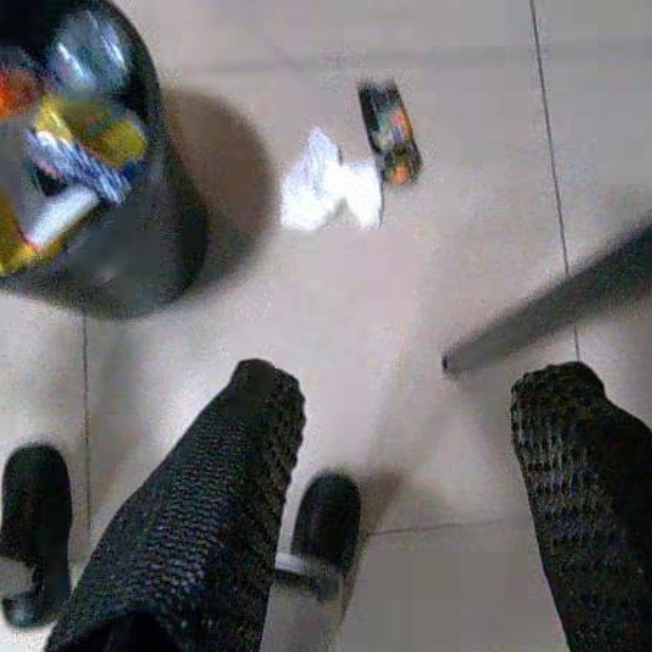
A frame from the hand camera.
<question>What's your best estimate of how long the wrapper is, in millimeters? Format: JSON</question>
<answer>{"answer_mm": 112}</answer>
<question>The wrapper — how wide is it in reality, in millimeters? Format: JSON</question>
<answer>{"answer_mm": 49}</answer>
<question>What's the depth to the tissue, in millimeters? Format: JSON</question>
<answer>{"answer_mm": 634}</answer>
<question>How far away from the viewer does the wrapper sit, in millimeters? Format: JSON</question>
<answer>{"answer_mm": 633}</answer>
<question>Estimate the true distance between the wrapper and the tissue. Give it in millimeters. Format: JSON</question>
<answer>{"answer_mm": 93}</answer>
